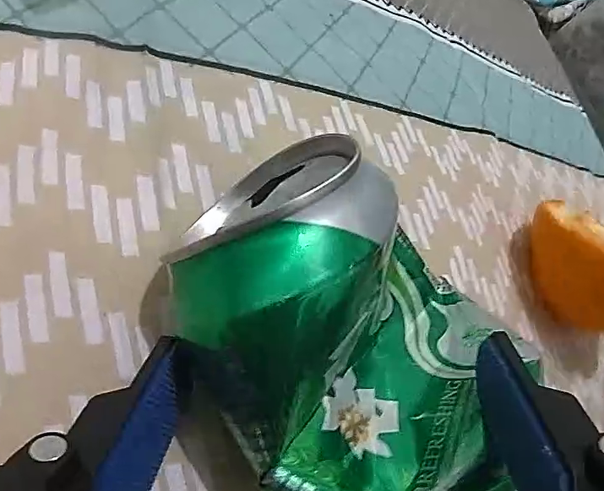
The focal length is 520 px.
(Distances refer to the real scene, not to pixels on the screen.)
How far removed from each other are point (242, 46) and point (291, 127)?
3.9 cm

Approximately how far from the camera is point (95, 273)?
12.3cm

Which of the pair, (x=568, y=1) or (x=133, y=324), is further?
(x=568, y=1)

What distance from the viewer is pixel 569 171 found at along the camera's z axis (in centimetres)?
36.8

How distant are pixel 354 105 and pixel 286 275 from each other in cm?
14.1

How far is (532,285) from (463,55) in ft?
0.57

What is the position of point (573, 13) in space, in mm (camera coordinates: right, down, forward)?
(432, -371, 689)

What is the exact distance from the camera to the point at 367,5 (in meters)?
0.27

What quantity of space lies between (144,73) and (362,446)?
0.420 feet

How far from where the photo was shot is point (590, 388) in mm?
252

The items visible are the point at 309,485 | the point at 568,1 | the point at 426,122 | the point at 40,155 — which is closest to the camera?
the point at 309,485

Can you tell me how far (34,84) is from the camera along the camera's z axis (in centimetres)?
13.0

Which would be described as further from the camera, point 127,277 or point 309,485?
point 127,277

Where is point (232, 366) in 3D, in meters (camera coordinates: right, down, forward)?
(-0.014, 0.025, 0.103)

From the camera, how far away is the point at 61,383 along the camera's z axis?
0.348 feet

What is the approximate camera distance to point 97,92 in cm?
14.3

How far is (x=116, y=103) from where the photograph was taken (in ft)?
0.48

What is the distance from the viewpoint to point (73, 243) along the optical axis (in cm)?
12.2

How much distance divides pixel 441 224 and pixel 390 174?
3.3 cm

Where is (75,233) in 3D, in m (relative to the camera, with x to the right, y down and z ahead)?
(-0.058, -0.003, 0.124)

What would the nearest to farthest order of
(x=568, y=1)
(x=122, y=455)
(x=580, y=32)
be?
(x=122, y=455) → (x=580, y=32) → (x=568, y=1)

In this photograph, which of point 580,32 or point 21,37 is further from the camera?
point 580,32
